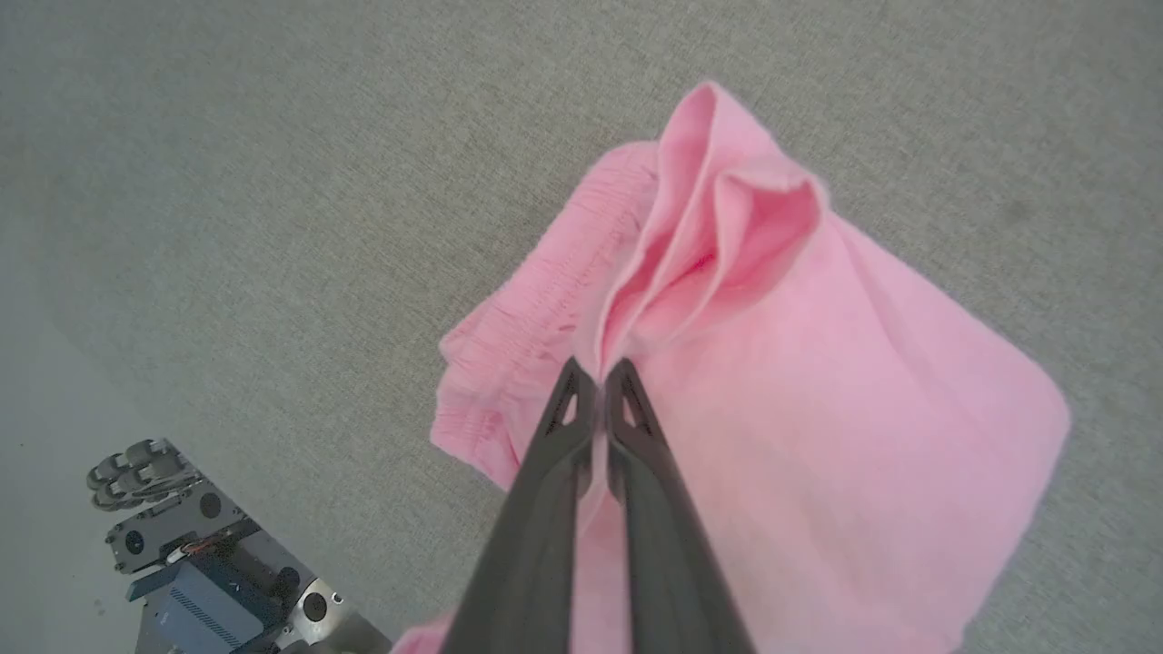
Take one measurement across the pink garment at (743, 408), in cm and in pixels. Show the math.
Actual size ≈ 20.0 cm
Edges: (544, 236), (976, 610)
Size in pixels = sqrt((976 - 544)^2 + (610 - 236)^2) = 571 px
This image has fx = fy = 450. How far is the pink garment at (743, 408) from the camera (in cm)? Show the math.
Distance from the camera = focal length * actual size / size in pixels = 450 * 20.0 / 571 = 15.8 cm
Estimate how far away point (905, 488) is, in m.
0.149
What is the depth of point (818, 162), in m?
0.166
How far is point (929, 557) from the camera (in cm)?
15.0
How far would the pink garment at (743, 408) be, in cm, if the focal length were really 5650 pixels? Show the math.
Distance from the camera = focal length * actual size / size in pixels = 5650 * 20.0 / 571 = 197.9 cm
